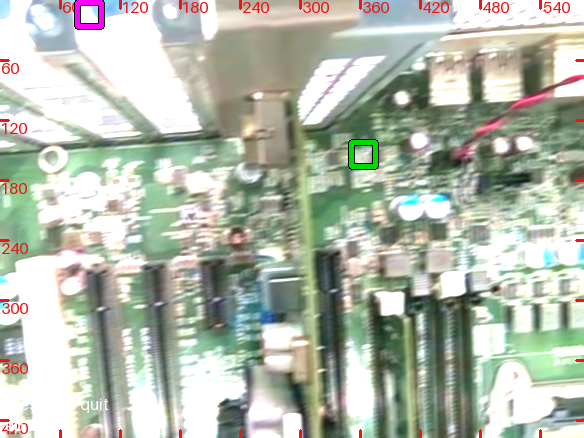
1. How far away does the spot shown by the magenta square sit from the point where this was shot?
8.3 cm or so.
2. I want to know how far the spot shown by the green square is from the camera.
20.1 cm, roughly.
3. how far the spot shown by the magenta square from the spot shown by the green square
The distance is about 13.1 cm.
